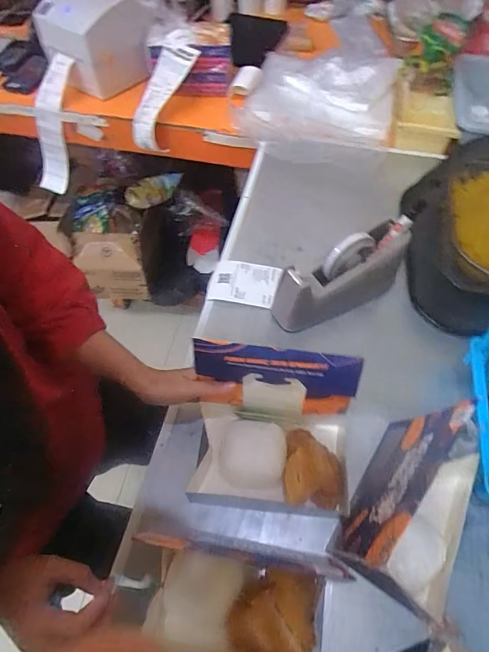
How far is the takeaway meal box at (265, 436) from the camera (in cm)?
43.1
